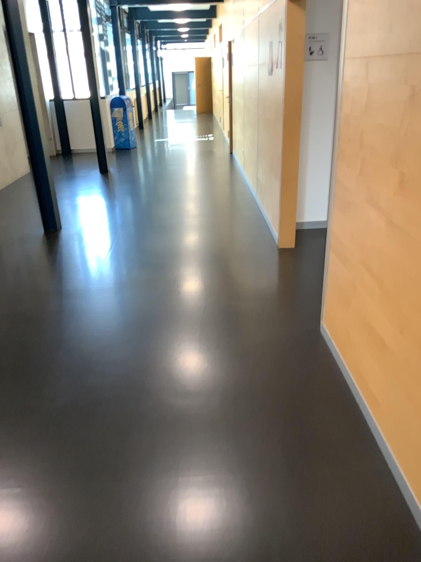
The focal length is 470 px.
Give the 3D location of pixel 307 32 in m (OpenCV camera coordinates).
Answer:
(0.86, -2.13, 4.12)

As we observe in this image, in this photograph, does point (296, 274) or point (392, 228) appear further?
point (296, 274)

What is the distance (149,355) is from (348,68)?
6.05 ft

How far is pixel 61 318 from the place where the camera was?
3.20 meters

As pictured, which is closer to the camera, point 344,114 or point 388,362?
point 388,362

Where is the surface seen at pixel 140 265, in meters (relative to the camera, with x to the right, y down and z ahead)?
(-0.60, -0.08, 4.02)

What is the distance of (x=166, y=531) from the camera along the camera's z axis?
1689 mm

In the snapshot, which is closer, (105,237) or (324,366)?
(324,366)

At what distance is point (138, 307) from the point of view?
3318 mm

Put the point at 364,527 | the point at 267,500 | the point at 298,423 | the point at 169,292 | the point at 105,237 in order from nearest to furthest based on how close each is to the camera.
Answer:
the point at 364,527
the point at 267,500
the point at 298,423
the point at 169,292
the point at 105,237

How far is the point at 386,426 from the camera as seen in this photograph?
1.94 metres

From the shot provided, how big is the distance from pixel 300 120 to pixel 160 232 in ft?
5.73

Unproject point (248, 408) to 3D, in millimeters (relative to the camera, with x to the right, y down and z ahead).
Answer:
(188, 654, 2295)

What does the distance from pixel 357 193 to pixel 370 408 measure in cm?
97

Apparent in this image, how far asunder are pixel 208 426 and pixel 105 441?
47 cm

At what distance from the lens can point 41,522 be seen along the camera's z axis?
5.73ft

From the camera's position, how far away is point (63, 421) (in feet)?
7.38

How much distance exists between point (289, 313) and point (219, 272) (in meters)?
0.87

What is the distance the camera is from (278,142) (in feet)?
13.0

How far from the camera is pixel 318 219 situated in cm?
477

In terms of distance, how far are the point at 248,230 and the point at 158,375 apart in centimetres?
255

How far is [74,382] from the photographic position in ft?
8.34

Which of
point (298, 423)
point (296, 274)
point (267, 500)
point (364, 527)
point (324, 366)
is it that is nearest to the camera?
point (364, 527)
